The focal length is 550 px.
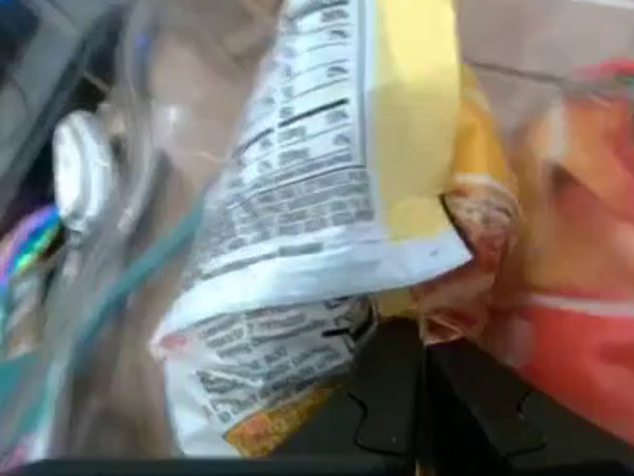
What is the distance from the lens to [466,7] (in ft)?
0.719

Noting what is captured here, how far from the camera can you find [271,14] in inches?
10.10

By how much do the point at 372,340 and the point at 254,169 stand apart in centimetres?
3.7

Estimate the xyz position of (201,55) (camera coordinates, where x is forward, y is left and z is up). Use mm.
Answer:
(283, 57, 92)

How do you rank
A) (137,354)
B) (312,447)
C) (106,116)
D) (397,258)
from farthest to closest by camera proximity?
(106,116) > (137,354) > (397,258) > (312,447)

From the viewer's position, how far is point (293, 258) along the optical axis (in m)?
0.089

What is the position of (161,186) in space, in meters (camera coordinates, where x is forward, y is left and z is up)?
(0.266, 0.073, 0.024)

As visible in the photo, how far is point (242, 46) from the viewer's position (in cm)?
26.6

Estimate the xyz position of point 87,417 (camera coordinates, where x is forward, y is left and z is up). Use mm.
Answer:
(233, 93, -73)

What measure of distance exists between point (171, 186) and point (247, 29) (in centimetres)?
8.2

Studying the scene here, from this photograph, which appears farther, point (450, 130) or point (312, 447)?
point (450, 130)

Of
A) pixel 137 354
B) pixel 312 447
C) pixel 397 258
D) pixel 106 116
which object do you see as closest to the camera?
pixel 312 447

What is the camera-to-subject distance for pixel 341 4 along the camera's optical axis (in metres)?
0.099

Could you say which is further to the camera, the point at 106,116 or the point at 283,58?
the point at 106,116

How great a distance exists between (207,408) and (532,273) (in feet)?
0.204

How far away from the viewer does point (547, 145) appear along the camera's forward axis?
9.9 cm

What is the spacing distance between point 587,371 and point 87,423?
206 mm

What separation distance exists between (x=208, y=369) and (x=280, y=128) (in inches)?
1.72

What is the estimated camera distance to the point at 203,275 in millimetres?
100

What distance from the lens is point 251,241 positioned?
9.5 centimetres

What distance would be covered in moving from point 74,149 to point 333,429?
9.46 inches

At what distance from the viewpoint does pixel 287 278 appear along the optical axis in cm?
8.9

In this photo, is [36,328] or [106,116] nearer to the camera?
[36,328]
